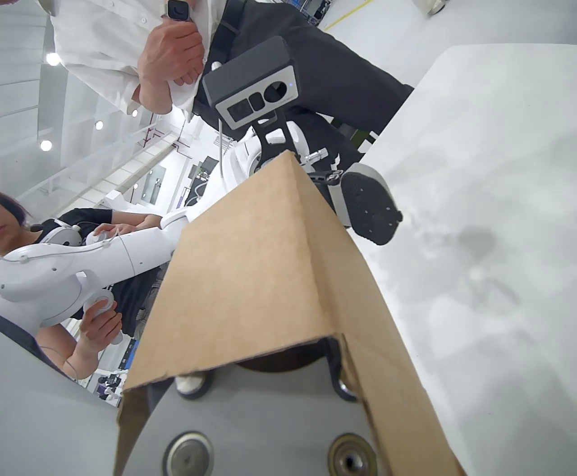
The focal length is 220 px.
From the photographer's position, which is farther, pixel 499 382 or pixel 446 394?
pixel 446 394

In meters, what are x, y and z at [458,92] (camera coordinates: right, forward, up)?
(0.301, 0.332, 0.229)

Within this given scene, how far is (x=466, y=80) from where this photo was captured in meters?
0.323

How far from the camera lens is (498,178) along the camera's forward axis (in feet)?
0.805

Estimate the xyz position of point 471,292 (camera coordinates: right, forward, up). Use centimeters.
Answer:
(22.4, 23.4, -7.6)

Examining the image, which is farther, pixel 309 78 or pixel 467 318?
pixel 309 78

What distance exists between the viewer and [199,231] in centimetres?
10.4

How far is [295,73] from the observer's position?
0.149m

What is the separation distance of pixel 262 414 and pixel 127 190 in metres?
5.879

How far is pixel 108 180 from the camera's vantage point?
14.713 ft

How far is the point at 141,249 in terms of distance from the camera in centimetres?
42.6

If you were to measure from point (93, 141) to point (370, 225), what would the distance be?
581.0 cm

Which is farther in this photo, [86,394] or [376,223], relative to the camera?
[86,394]

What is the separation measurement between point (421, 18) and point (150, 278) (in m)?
2.385

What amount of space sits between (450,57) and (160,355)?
0.595 m

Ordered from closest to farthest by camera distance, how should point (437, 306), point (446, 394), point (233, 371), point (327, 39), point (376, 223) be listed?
point (233, 371), point (376, 223), point (446, 394), point (437, 306), point (327, 39)

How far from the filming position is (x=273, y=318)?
0.055m

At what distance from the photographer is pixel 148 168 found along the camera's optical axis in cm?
494.3

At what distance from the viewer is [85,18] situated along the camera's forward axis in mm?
378

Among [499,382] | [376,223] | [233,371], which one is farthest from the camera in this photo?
[499,382]

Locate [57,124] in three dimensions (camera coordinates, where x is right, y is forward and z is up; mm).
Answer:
(-3813, 3373, 1774)

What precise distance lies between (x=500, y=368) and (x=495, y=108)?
1.086ft

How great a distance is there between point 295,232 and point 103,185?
5.805 m
